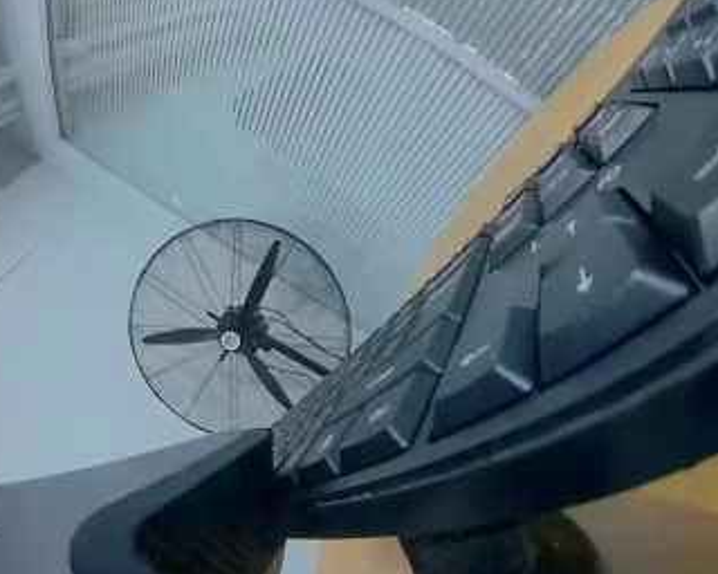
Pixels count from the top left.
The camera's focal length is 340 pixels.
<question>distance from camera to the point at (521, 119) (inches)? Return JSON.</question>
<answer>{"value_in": 27.2}</answer>
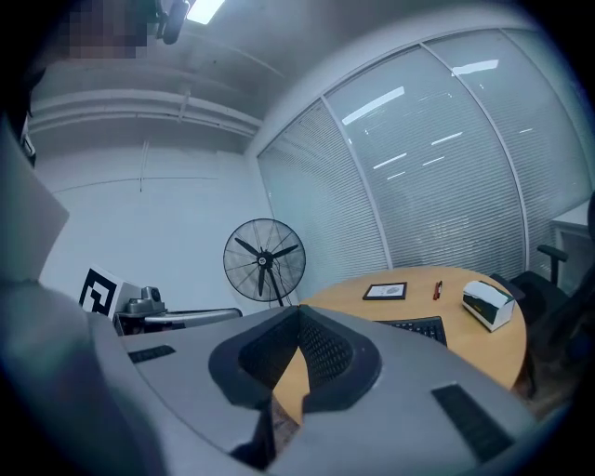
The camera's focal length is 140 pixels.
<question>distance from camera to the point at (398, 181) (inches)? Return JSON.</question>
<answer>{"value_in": 31.1}</answer>
